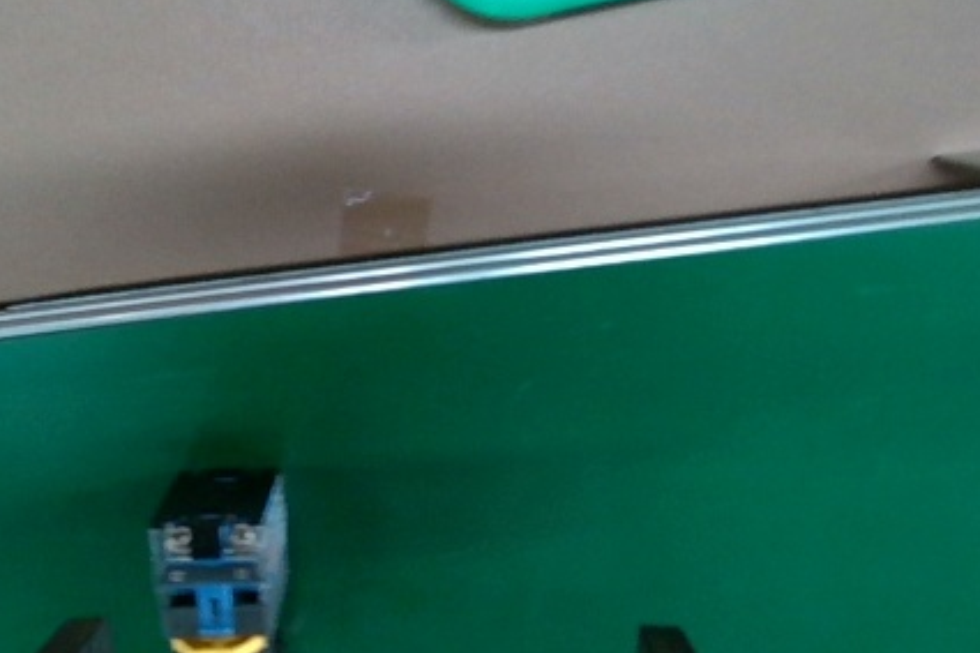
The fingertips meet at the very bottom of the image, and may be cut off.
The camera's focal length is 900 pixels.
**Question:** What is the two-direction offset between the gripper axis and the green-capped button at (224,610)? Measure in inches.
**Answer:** 1.7 in left and 0.8 in down

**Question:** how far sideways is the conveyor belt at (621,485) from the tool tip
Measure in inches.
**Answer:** 2.5 in right

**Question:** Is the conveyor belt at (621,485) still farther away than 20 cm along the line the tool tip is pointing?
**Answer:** No

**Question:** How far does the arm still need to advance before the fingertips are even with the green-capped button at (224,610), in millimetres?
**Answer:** 63 mm

